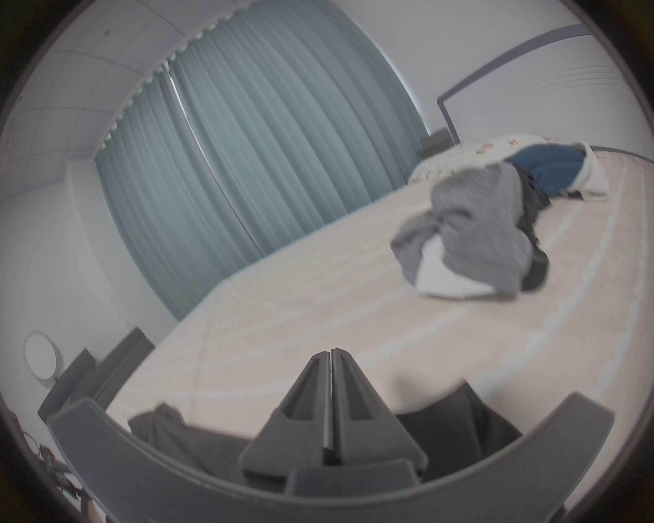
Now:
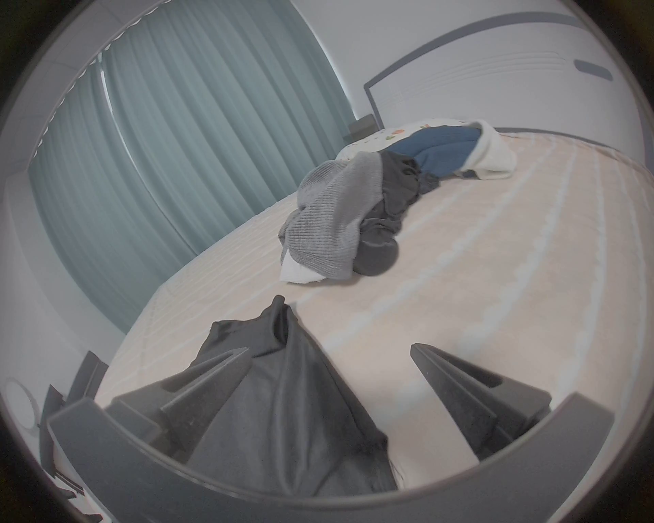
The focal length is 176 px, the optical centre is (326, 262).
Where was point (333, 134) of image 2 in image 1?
[405, 149]
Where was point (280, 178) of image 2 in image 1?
[353, 191]
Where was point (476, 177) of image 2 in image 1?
[581, 198]
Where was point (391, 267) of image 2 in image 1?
[543, 283]
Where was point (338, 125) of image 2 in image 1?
[410, 140]
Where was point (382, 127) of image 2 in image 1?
[458, 142]
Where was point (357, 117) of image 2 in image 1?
[429, 133]
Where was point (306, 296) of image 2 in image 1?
[456, 311]
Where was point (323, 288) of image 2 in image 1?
[476, 303]
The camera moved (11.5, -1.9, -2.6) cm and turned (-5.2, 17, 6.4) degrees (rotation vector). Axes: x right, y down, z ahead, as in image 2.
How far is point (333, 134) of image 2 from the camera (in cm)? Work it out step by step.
Match in image 1: (405, 149)
Lens distortion: too large to triangulate
Depth by eye ≈ 126.5 cm
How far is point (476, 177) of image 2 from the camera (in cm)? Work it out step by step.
Match in image 1: (581, 198)
Lens distortion: too large to triangulate
Depth by eye ≈ 25.3 cm
